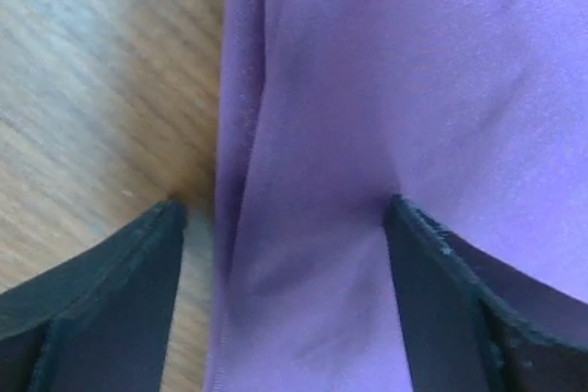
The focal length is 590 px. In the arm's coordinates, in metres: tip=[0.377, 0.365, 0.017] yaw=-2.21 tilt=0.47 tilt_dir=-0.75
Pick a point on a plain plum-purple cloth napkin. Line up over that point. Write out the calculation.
Plain plum-purple cloth napkin: at (445, 41)
Going straight down, the gripper lands at: (283, 211)
Gap right in the picture ~ 0.036 m
Gap up in the picture ~ 0.043 m
Picture right, in the arm's axes = (cos(yaw), sin(yaw)) = (cos(-2.21), sin(-2.21)) = (-0.597, -0.803)
Picture up, in the arm's axes = (-sin(yaw), cos(yaw)) = (0.803, -0.597)
Move = gap right * picture right + gap up * picture up = 0.036 * (-0.597, -0.803) + 0.043 * (0.803, -0.597) = (0.013, -0.055) m
Goal = tip + move = (0.377, 0.365) + (0.013, -0.055) = (0.390, 0.310) m
Length of the move = sqrt(0.013**2 + (-0.055)**2) = 0.057 m
Lined up before the move (within 0.02 m)? 0.057 >= 0.02, so no
